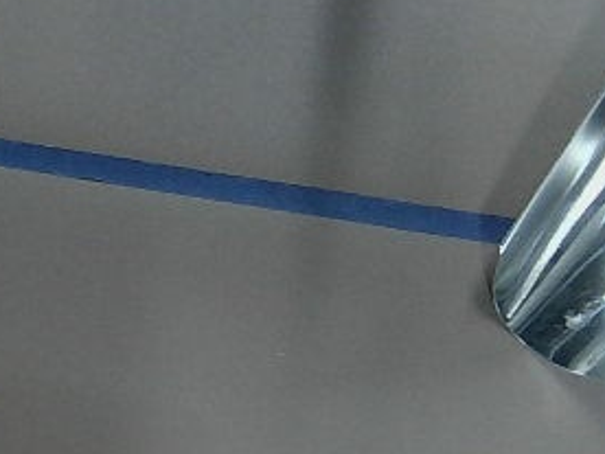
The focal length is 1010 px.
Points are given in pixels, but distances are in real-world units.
Pixel (172, 60) and pixel (259, 321) sit about 10.0 centimetres from each other.
Pixel (441, 20) and pixel (9, 62) sit about 15.6 centimetres from each other.
Pixel (137, 73) and pixel (494, 82) sit about 12.8 centimetres from each other.
The depth of pixel (172, 60) is 37.1 centimetres.
